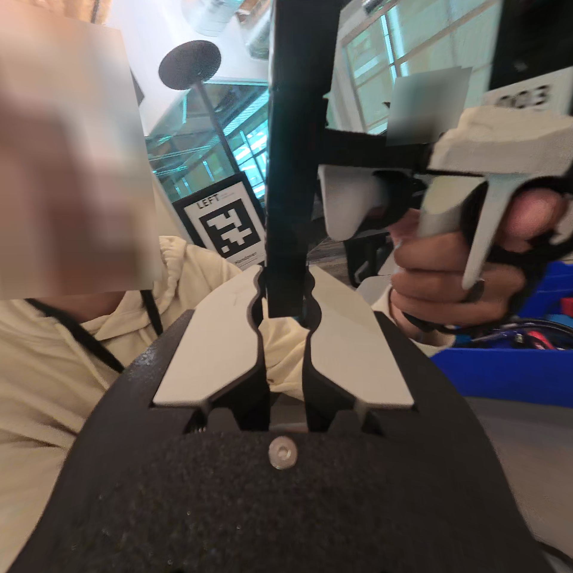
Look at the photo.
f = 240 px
Distance from camera to the surface at (527, 477): does it exceed 10 centimetres? (Y/N)
Y.
How much distance lies between the surface at (250, 413) and the surface at (495, 338), point to point in centimetres?
The distance is about 43.1 centimetres.
Camera-to-surface at (14, 435) range in centimetres?
That's 26.5 centimetres.
The surface at (527, 477) and the surface at (14, 435): distance in centimetres?
Just about 56.2 centimetres.
quick q: the surface at (448, 198) under 6.2 centimetres from the cam? (Y/N)
N.
How far is the surface at (551, 471) away from the surface at (448, 198) in centimetres?
Straight line: 33.6 centimetres.
